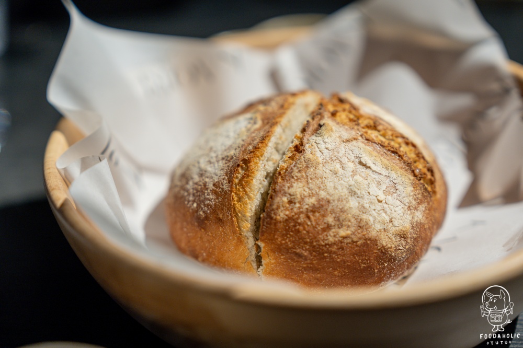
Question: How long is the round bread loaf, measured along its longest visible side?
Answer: 12.5cm

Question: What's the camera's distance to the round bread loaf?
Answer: 26.3cm

